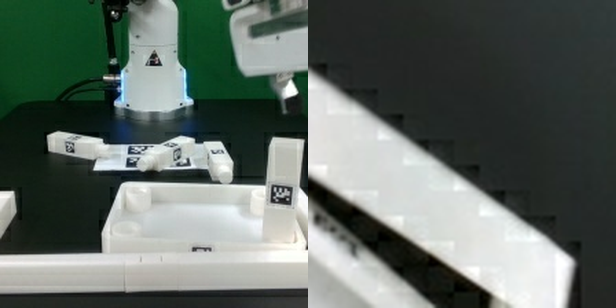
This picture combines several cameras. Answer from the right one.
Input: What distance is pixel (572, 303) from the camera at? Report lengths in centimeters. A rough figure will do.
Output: It's about 25 cm away.
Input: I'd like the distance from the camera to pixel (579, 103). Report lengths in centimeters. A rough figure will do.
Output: The depth is 25 cm.
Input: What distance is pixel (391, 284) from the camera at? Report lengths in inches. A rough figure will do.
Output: I'd say 8 in.
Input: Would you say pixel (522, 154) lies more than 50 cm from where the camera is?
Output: no
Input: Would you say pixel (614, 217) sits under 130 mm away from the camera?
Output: no
